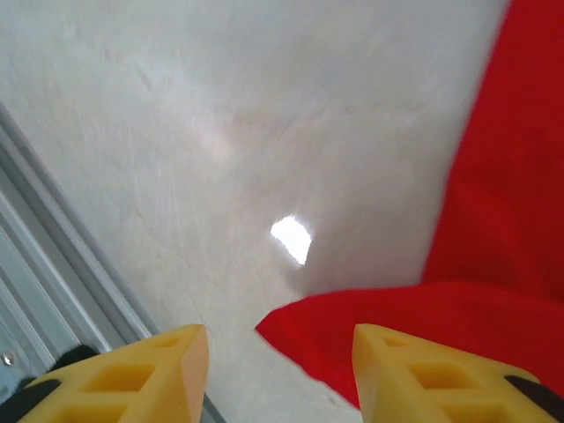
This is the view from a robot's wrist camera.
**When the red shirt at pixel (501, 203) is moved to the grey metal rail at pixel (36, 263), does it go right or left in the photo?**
left

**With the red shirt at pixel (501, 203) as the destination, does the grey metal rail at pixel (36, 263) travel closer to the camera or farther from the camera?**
closer

